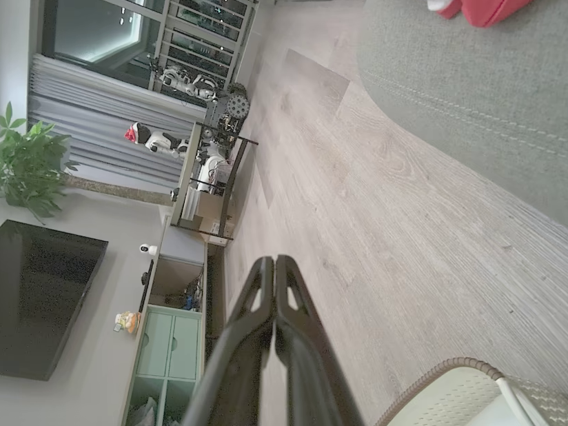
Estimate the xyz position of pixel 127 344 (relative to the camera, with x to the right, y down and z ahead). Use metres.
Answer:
(-0.926, 0.778, 2.004)

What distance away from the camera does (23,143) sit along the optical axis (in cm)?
261.7

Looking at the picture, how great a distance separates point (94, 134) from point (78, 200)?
0.89 metres

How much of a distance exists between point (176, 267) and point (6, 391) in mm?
1065

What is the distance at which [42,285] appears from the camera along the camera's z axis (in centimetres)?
205.4

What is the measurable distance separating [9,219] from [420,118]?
9.738 ft

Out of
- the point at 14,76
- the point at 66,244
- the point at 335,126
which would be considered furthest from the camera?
the point at 14,76

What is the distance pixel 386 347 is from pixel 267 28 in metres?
3.17

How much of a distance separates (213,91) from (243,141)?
1.01 meters

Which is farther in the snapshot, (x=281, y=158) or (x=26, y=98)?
(x=26, y=98)

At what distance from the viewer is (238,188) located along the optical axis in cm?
275.4

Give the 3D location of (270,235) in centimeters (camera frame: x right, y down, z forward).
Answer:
(-6.6, 11.2, 169.9)

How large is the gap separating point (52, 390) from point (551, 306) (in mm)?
2074

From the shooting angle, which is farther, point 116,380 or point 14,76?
point 14,76

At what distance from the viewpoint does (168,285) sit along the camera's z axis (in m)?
2.38

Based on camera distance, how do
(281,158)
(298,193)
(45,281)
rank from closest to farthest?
(298,193) < (281,158) < (45,281)

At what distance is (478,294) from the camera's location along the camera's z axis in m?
0.58

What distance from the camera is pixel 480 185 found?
24.38 inches

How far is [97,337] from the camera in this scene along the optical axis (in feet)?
6.50

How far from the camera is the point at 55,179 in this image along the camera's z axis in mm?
2720

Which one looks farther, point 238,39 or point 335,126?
point 238,39

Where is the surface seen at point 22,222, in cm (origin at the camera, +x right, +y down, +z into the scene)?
(-191.2, 7.4, 243.1)

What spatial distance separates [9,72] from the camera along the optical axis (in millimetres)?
3181
